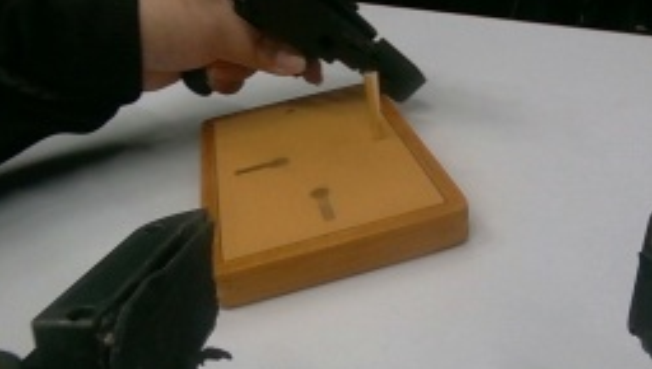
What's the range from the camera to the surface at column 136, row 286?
About 2.9 in.
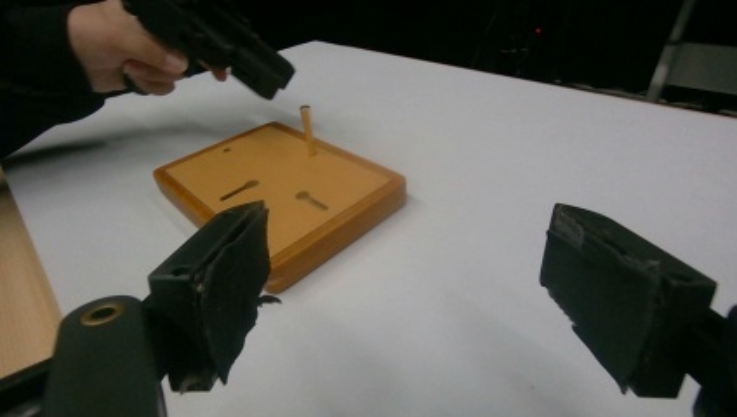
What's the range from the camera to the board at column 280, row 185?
About 10.7 in.
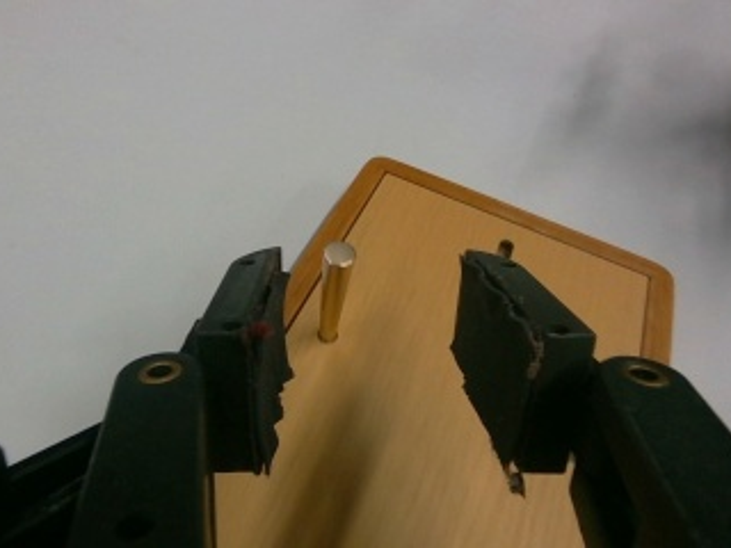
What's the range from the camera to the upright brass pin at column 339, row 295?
About 5.4 in.
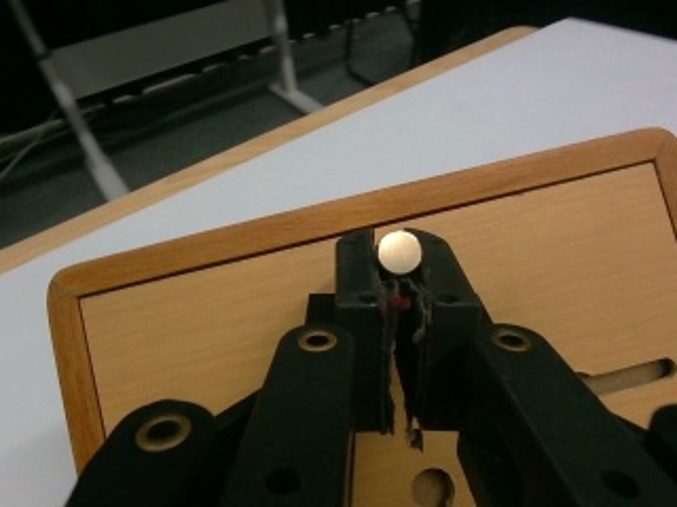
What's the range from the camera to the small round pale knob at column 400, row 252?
About 3.4 in.
